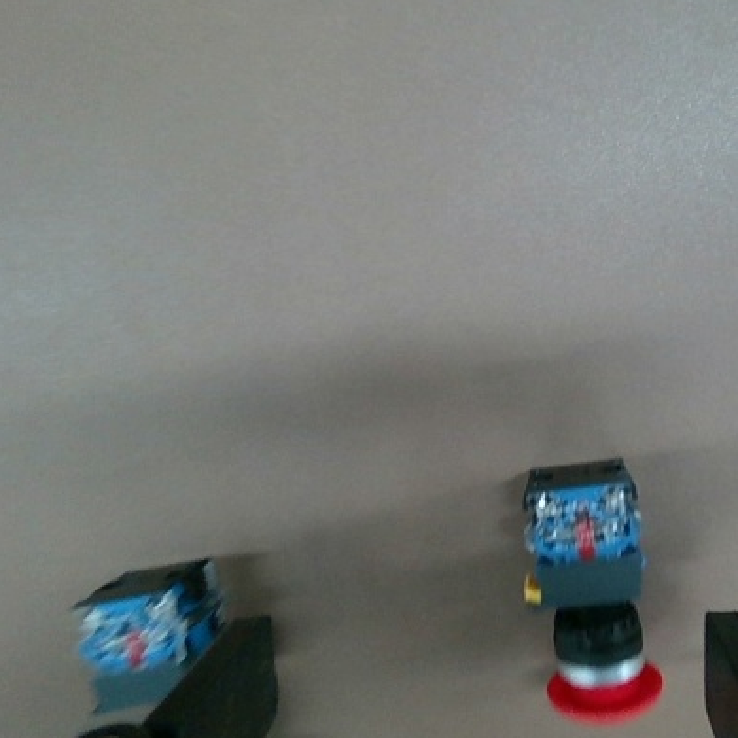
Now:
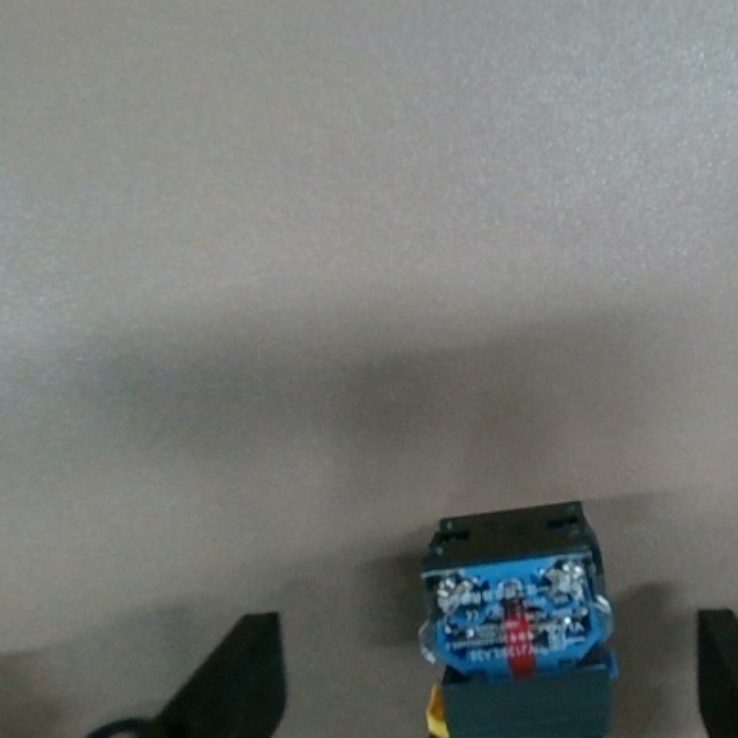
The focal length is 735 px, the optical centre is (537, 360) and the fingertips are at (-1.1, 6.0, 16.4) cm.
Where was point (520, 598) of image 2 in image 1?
[586, 511]
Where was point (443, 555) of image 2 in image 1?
[537, 486]
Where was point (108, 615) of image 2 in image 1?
[311, 530]
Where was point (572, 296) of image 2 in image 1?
[615, 322]
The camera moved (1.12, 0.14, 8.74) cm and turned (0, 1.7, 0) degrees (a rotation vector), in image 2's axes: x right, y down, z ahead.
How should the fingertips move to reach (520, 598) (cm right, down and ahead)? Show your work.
In image 1: (586, 511)
Lens distortion: small
With the camera's turn undone = (586, 511) rotated by (0, -1.7, 0) degrees = (564, 511)
Disparity in y = 511 - 598 = -87 px
Pixels from centre = 511 - 360 = 151 px
Depth = (focal length * move down - pixels from centre * move ahead) / disparity = (735 * 0.14 - 151 * 8.74) / (-87) = (102.9 - 1319.74) / (-87) = -1216.84 / (-87) = 14.0 cm
Right of the camera = (x - centre x) * depth / focal length = (520 - 537) * 14.0 / 735 = -0.3 cm
Down from the camera = (y - centre y) * depth / focal length = (598 - 360) * 14.0 / 735 = 4.5 cm
From the fingertips = (right, down, depth) - fingertips = (-0.3, 4.5, 14.0) - (-1.1, 6.0, 16.4) = (0.8, -1.5, -2.4) cm
Between the fingers? maybe
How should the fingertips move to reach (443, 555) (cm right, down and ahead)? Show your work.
In image 1: (537, 486)
Lens distortion: small
With the camera's turn undone = (537, 486) rotated by (0, -1.7, 0) degrees = (515, 486)
Disparity in x = 515 - 443 = 72 px
Pixels from centre = 515 - 537 = -22 px
Depth = (focal length * move right - pixels from centre * move ahead) / disparity = (735 * 1.12 - (-22) * 8.74) / 72 = (823.2 - (-192.28)) / 72 = 1015.48 / 72 = 14.1 cm
Right of the camera = (x - centre x) * depth / focal length = (443 - 537) * 14.1 / 735 = -1.8 cm
Down from the camera = (y - centre y) * depth / focal length = (555 - 360) * 14.1 / 735 = 3.7 cm
From the fingertips = (right, down, depth) - fingertips = (-1.8, 3.7, 14.1) - (-1.1, 6.0, 16.4) = (-0.7, -2.3, -2.3) cm
Between the fingers? no
